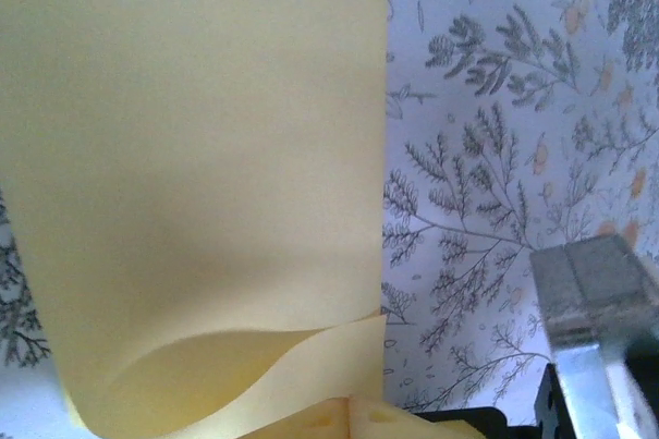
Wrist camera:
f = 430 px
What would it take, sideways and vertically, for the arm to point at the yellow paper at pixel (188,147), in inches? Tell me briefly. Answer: That's 1.5 inches to the left and 2.0 inches up.
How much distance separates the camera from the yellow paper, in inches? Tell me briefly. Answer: Roughly 4.0 inches.
